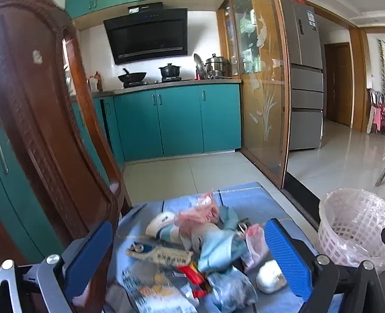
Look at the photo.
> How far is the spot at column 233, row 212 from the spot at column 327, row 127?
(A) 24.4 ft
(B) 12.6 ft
B
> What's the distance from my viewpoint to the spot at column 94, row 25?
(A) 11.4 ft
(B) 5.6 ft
B
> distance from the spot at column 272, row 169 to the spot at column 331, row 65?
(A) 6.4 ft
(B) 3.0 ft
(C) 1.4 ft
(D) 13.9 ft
D
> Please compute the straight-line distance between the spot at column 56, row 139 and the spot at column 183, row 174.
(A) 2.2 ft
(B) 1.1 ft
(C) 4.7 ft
C
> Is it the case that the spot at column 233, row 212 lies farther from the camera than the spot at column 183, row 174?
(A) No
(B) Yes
A
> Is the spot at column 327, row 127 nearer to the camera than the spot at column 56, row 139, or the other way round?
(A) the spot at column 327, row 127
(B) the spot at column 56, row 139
B
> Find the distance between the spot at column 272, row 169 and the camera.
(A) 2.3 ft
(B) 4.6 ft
B
